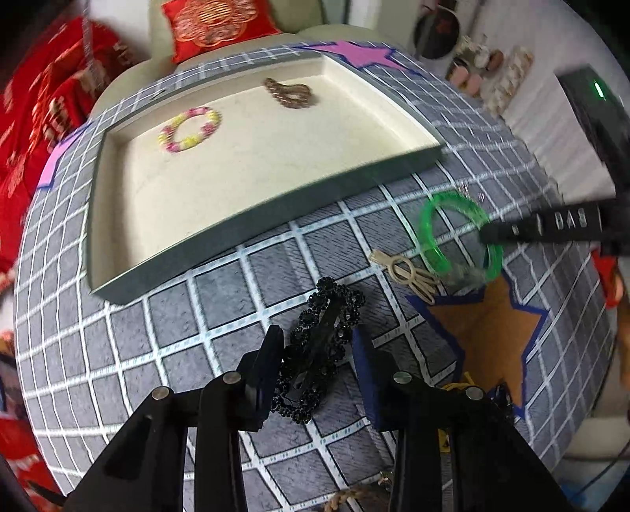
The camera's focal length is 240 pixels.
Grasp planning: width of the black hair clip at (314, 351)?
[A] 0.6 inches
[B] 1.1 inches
B
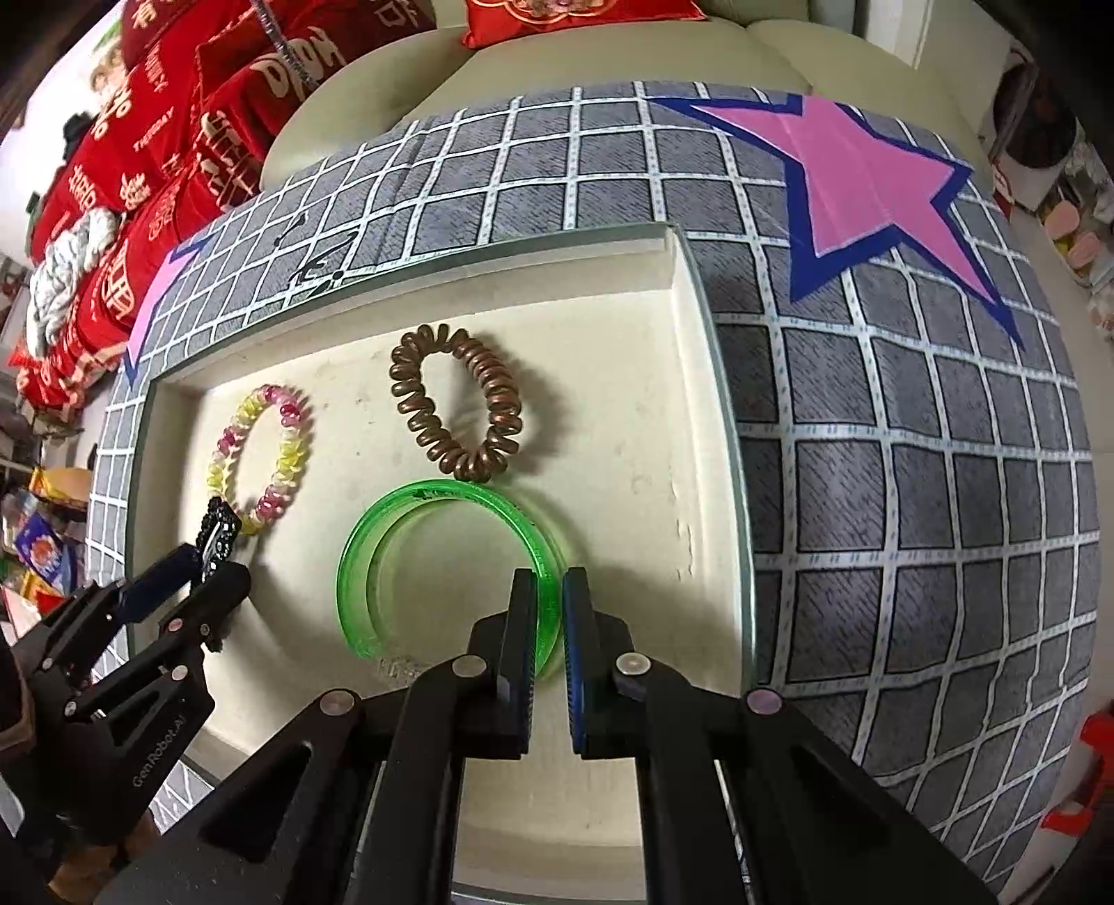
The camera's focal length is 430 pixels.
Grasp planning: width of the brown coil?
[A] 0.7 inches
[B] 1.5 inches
B
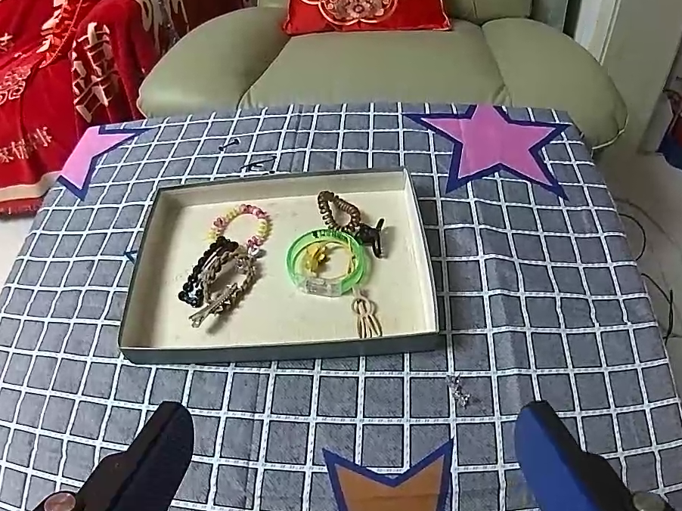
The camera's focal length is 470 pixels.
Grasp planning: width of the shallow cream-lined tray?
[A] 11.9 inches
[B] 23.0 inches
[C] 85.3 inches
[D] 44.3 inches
A
